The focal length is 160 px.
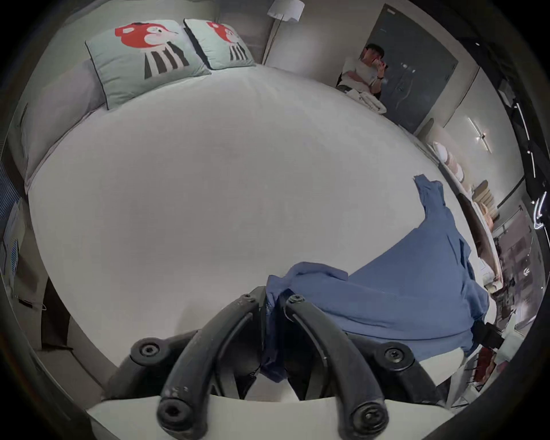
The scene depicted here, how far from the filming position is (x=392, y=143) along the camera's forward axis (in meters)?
0.46

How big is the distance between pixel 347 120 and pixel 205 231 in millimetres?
494

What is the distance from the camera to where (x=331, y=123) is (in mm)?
340

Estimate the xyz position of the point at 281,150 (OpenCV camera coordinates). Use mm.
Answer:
(8, -99, 218)

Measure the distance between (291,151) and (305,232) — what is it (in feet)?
0.43

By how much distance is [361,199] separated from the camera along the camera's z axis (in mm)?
206

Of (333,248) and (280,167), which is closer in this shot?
(333,248)

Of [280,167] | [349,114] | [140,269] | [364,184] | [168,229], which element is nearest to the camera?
[140,269]

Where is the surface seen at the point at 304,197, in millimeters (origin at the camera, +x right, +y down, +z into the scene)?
(32, -25, 179)

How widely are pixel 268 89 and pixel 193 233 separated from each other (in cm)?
50.2

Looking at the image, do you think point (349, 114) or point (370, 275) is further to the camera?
point (349, 114)

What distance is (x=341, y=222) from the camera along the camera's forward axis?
17.4cm

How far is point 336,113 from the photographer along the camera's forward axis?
415mm

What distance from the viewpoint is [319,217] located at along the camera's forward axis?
169mm

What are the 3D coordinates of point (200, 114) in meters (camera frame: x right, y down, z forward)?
(-0.135, -0.192, 0.234)

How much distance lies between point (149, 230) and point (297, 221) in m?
0.14

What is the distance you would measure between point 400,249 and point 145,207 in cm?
31.0

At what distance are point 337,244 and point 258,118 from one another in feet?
0.83

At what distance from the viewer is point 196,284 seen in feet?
0.35

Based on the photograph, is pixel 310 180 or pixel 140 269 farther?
pixel 310 180

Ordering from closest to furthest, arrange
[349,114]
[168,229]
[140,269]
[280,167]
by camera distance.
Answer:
[140,269]
[168,229]
[280,167]
[349,114]

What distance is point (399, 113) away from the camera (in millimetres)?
1635

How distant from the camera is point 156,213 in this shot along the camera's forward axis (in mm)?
127
